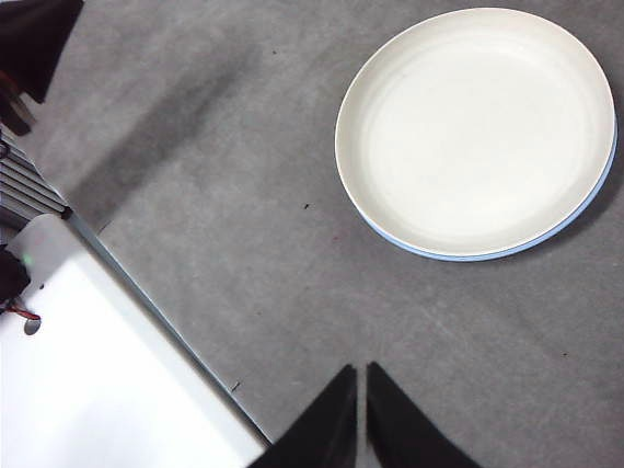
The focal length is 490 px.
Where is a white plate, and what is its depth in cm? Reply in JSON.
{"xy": [476, 132], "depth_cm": 39.0}
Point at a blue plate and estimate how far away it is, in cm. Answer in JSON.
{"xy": [498, 251], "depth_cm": 33.7}
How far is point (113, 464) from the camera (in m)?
0.39
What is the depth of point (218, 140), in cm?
47.3
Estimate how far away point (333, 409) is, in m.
0.10
